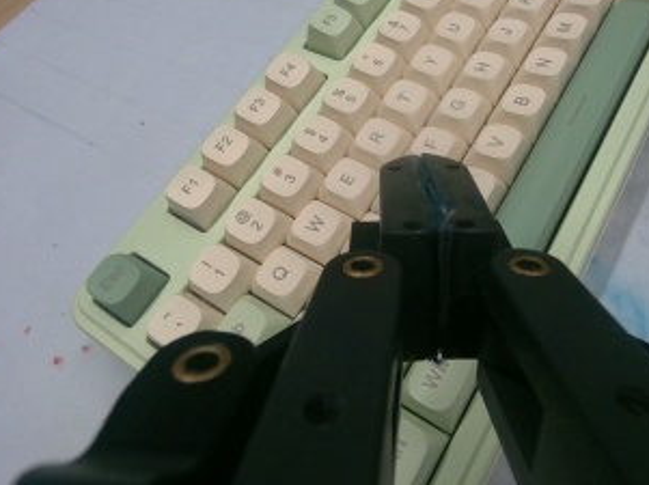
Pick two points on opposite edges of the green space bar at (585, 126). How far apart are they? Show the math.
True size: about 1.7 cm
Edge pixels: (555, 110), (602, 136)
Apparent size = sqrt((602 - 555)^2 + (136 - 110)^2) = 54 px
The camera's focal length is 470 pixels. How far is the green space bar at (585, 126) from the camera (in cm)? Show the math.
Depth = focal length * true size / apparent size = 470 * 1.7 / 54 = 14.8 cm
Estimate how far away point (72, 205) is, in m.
0.220
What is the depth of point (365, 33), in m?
0.191
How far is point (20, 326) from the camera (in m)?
0.193
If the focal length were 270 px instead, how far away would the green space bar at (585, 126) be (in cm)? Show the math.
Depth = focal length * true size / apparent size = 270 * 1.7 / 54 = 8.5 cm
